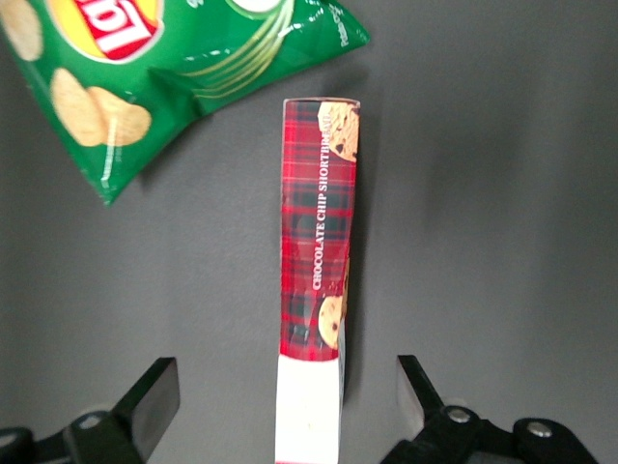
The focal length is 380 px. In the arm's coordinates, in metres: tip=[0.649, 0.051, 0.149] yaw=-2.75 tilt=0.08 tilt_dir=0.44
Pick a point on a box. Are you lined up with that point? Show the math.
Box: pixel (319, 233)
Where the gripper would land: (296, 316)
Offset right in the picture ≈ 0.013 m
Offset up in the picture ≈ 0.047 m
Picture right, in the arm's axes = (cos(yaw), sin(yaw)) = (cos(-2.75), sin(-2.75)) = (-0.924, -0.382)
Picture up, in the arm's axes = (-sin(yaw), cos(yaw)) = (0.382, -0.924)
Move = offset right × picture right + offset up × picture up = 0.013 × (-0.924, -0.382) + 0.047 × (0.382, -0.924) = (0.006, -0.048) m
New position = tip + move = (0.649, 0.051) + (0.006, -0.048) = (0.655, 0.003) m
Length of the move = √(0.006² + (-0.048)²) = 0.048 m
Lined up (within 0.02 m)? 0.048 ≥ 0.02, so no
